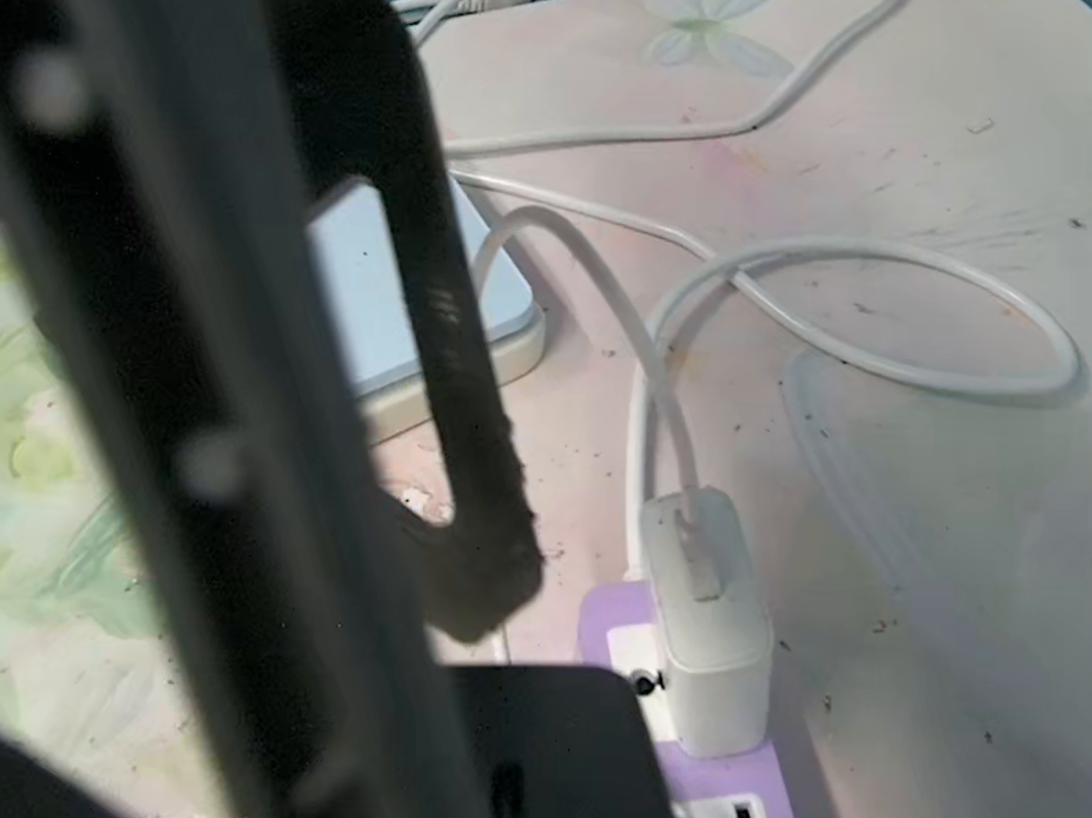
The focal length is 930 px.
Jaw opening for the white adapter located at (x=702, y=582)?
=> 2.7 centimetres
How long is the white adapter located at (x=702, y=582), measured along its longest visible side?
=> 6.3 centimetres
